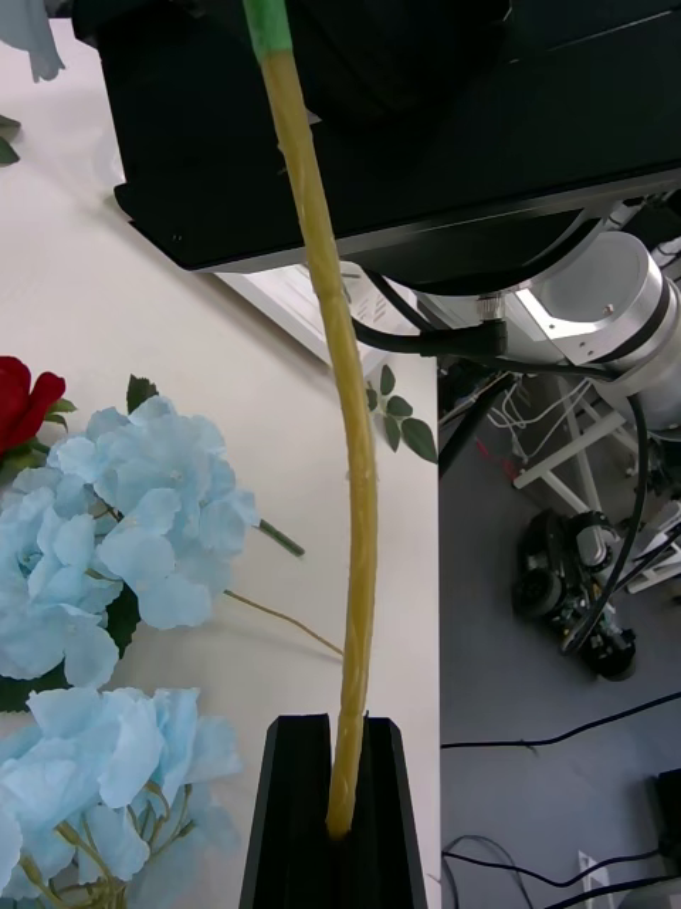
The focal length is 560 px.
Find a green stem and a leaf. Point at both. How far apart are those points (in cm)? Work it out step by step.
Green stem: pixel (290, 544), depth ≈ 46.6 cm
Leaf: pixel (419, 436), depth ≈ 72.5 cm
Offset in the image plane ≈ 17.6 cm
Depth offset = 72.5 − 46.6 = 25.9 cm
Total distance = √(offset in the image plane² + depth offset²) = √(17.6² + 25.9²) = 31.3 cm
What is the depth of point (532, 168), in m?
0.08
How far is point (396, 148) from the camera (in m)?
0.09
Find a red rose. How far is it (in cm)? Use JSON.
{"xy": [20, 412], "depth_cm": 31.3}
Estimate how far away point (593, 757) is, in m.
1.97
